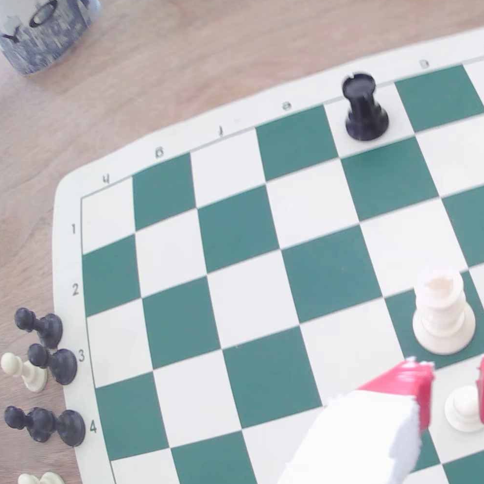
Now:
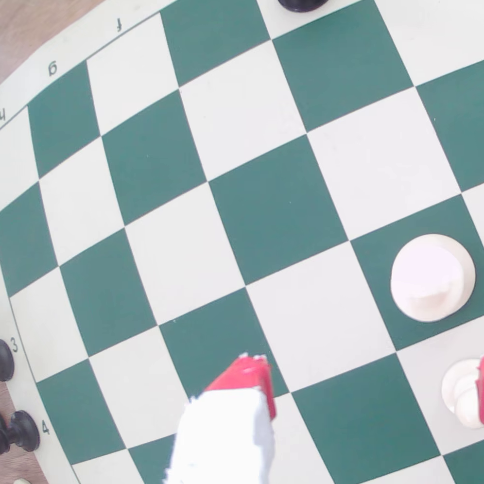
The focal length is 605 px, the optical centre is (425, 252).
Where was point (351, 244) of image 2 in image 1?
[384, 300]
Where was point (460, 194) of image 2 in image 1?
[468, 270]
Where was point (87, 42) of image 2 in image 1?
[192, 139]
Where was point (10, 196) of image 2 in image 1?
[104, 240]
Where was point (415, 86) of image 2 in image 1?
[441, 197]
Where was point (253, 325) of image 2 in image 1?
[302, 355]
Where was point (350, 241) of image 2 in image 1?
[384, 297]
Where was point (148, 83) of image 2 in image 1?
[241, 176]
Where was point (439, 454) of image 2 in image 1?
[439, 462]
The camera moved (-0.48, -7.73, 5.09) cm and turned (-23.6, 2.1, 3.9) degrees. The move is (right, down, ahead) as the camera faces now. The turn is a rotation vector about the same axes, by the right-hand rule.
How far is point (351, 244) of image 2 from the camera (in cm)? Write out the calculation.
Match in image 1: (384, 300)
Lens distortion: small
Without the rotation = (384, 300) rotated by (23.6, -2.1, -3.9) degrees = (353, 47)
Shift in y = 47 − 244 = -197 px
Pixels from centre = 47 − 252 = -205 px
Depth = (focal length × move down − pixels from centre × move ahead) / shift = (605 × (-7.73) − (-205) × 5.09) / (-197) = (-4676.65 − (-1043.45)) / (-197) = -3633.2 / (-197) = 18.4 cm
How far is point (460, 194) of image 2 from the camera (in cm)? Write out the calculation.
Match in image 1: (468, 270)
Lens distortion: small
Without the rotation = (468, 270) rotated by (23.6, -2.1, -3.9) degrees = (440, 7)
Shift in y = 7 − 194 = -187 px
Pixels from centre = 7 − 252 = -245 px
Depth = (focal length × move down − pixels from centre × move ahead) / shift = (605 × (-7.73) − (-245) × 5.09) / (-187) = (-4676.65 − (-1247.05)) / (-187) = -3429.6 / (-187) = 18.3 cm
